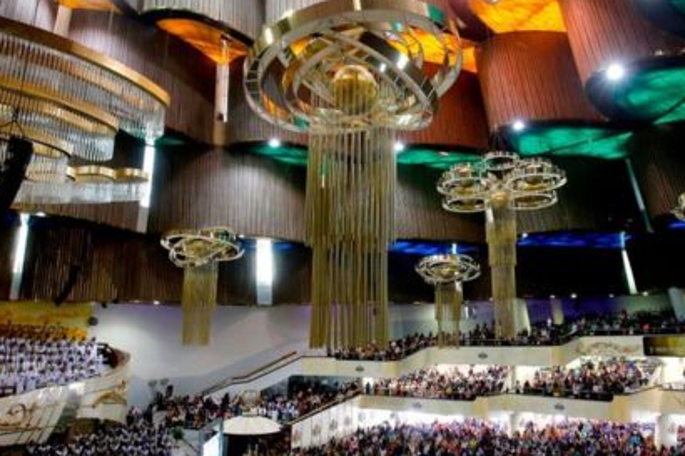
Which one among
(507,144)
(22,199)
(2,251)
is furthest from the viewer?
(507,144)

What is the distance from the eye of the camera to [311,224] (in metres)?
5.55

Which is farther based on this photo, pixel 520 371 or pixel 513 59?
pixel 520 371

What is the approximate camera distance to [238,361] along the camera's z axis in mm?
28207

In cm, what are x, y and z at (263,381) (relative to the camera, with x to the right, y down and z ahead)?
(-425, 843, 2741)

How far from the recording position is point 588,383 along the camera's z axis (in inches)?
809

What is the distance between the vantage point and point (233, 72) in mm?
25174

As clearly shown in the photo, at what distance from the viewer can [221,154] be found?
941 inches

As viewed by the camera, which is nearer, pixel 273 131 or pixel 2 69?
pixel 2 69

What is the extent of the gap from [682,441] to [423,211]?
15.1 m

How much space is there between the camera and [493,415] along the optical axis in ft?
73.3

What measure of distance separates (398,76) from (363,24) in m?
0.61

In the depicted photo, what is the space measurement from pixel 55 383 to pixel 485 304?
88.6 feet

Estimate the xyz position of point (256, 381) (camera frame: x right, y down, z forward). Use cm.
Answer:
(-457, 836, 2721)

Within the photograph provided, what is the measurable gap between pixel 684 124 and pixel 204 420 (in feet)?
76.6

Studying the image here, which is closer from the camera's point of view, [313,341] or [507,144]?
[313,341]

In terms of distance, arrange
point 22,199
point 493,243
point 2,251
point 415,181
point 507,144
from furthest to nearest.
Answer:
point 415,181 → point 507,144 → point 2,251 → point 493,243 → point 22,199

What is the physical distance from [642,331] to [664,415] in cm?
450

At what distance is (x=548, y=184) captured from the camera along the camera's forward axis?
12608mm

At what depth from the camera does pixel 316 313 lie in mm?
5358

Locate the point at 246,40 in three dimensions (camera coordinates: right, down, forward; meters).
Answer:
(-4.11, -8.15, 22.82)

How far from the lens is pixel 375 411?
2561cm

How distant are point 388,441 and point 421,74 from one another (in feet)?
56.5
